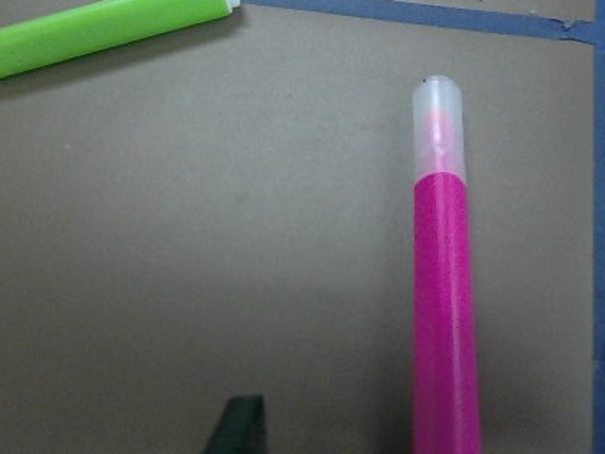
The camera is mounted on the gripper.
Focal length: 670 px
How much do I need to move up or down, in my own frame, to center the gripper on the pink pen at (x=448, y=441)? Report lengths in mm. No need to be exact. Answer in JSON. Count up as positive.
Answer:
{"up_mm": -3}
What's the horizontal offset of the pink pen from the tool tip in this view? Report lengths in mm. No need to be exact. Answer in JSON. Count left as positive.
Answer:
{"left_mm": -3}
